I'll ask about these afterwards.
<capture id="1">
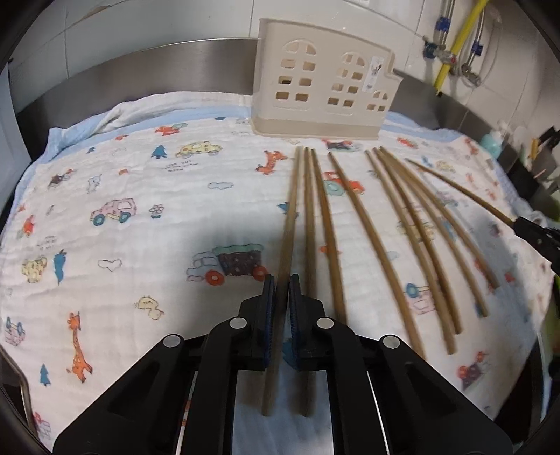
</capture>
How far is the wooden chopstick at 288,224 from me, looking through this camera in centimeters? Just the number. 16.2
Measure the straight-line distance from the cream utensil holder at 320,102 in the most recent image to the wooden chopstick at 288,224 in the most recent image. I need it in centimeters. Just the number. 15.8
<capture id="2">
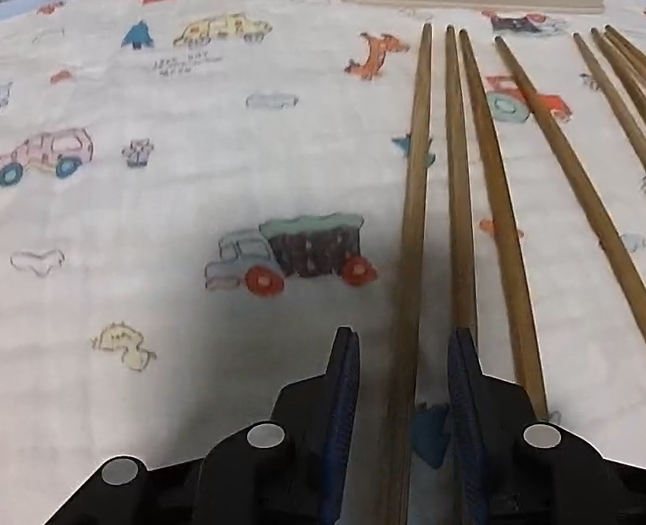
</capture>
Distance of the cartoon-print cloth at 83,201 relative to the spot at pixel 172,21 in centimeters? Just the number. 12.5
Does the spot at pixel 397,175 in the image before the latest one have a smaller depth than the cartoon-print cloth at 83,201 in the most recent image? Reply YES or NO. NO
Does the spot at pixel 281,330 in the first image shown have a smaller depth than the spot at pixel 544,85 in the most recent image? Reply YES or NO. YES
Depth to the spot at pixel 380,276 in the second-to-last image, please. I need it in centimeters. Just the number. 14.5
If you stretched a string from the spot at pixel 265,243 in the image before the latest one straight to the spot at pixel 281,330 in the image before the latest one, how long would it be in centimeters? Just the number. 6.1
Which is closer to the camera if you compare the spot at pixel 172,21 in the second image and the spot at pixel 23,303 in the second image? spot at pixel 23,303 in the second image
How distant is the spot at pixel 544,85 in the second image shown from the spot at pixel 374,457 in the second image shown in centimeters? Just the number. 19.0
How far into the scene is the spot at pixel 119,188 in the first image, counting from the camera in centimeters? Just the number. 16.1
